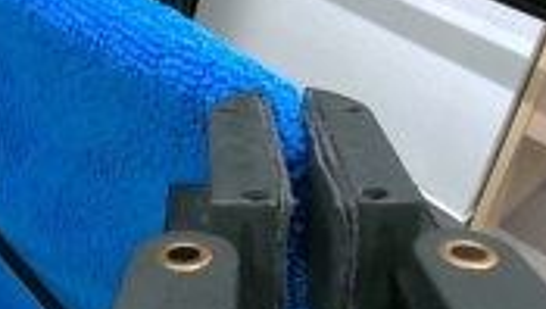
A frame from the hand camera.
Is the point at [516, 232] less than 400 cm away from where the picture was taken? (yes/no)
yes
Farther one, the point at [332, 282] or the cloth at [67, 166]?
cloth at [67, 166]
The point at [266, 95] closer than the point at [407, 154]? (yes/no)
yes
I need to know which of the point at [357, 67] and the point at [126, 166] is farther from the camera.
point at [357, 67]
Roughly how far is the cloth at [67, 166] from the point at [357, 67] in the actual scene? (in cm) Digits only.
144.7
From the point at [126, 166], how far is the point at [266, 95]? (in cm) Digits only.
4.3
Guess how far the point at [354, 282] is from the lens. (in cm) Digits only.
8.1
